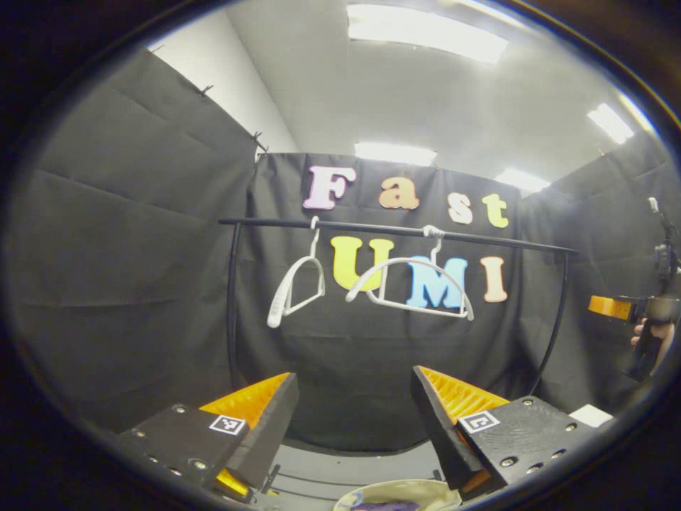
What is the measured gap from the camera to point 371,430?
867 mm

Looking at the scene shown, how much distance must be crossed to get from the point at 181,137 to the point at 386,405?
1.736 meters

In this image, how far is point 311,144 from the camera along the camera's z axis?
3.293 m

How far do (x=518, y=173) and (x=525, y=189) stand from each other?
2.460 meters

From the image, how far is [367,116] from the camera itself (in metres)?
2.426

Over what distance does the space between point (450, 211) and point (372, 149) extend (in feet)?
8.251

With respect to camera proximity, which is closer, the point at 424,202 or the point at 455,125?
the point at 424,202

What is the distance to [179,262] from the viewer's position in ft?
2.407

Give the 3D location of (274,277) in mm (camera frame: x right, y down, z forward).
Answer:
(-334, 126, 1098)

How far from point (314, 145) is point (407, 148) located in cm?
150.2

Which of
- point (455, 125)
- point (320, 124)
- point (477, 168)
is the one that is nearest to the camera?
point (455, 125)

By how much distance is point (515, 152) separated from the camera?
2.299 m

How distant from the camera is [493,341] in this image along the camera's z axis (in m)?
1.023

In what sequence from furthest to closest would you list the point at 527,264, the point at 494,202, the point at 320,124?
the point at 320,124 > the point at 494,202 > the point at 527,264

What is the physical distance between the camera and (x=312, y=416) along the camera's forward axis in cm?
90.2

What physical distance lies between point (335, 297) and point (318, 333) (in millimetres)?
221

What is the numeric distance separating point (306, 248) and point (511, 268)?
1256mm

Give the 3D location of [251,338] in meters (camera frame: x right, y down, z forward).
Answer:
(-0.450, 0.471, 1.004)

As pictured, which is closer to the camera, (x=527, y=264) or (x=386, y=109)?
(x=527, y=264)

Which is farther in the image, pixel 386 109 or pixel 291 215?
pixel 386 109

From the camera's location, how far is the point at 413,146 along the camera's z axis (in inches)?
118.53

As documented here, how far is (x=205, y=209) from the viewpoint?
888 millimetres

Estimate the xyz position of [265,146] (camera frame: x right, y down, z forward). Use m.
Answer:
(-0.542, -0.887, 1.391)
